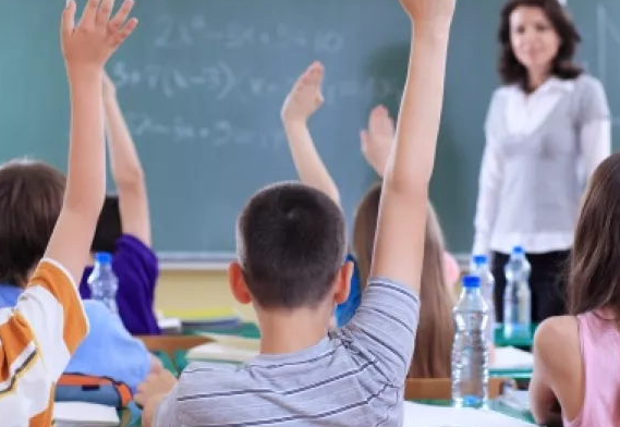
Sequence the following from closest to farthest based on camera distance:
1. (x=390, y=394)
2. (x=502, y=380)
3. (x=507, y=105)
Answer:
(x=390, y=394), (x=502, y=380), (x=507, y=105)

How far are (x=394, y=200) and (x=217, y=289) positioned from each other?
345 cm

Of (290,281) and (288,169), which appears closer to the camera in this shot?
(290,281)

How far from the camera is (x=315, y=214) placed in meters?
1.66

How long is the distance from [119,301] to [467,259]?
2276 mm

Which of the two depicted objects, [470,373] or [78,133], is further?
[470,373]

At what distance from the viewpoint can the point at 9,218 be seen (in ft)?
7.73

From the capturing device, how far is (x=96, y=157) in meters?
1.71

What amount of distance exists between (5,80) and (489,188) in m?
2.28

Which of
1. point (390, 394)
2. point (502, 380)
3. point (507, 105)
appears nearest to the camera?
point (390, 394)

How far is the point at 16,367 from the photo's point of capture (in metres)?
1.57

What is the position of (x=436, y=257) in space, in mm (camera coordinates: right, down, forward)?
(351, 123, 2896)

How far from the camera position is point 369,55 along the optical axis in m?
4.96

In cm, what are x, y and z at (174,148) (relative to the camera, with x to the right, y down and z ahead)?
(-64, -31, 492)

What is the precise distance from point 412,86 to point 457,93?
3.48 m

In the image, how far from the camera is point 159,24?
4.88 m

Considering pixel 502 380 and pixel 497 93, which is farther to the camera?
pixel 497 93

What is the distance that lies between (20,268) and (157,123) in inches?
103

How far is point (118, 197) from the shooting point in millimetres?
3721

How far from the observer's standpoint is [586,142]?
176 inches

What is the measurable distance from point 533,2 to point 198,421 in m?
3.46

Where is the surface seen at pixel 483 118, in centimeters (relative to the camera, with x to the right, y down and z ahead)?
(84, -46, 503)

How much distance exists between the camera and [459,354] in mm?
2713
